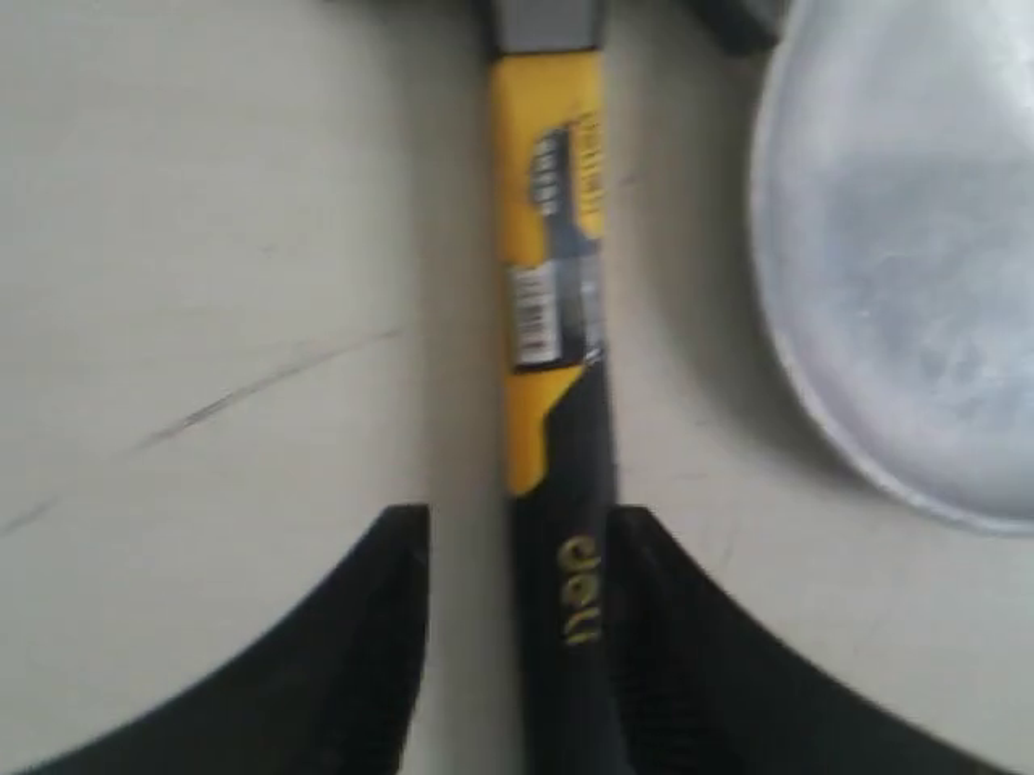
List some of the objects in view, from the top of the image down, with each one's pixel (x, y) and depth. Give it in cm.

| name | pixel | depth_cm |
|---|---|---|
| gray metal plate | [892, 194] | 21.6 |
| black plastic part | [571, 720] | 20.4 |

